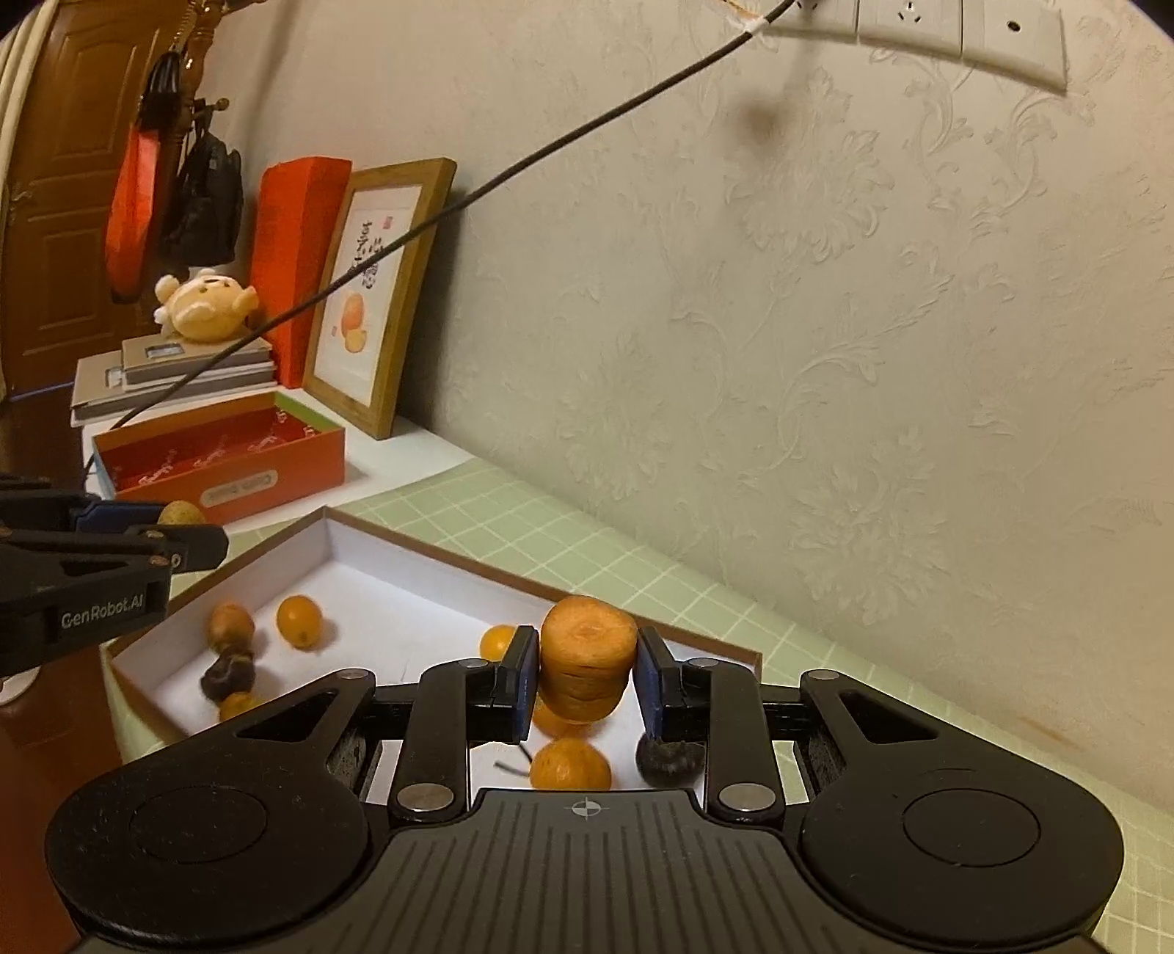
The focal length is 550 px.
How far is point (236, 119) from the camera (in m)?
1.046
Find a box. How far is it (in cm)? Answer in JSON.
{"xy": [238, 459], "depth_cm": 40.2}
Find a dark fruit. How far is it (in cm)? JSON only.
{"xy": [662, 763], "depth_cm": 26.1}
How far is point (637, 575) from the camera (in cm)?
45.0
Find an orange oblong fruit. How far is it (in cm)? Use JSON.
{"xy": [588, 637], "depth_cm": 13.1}
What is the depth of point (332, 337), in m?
0.698
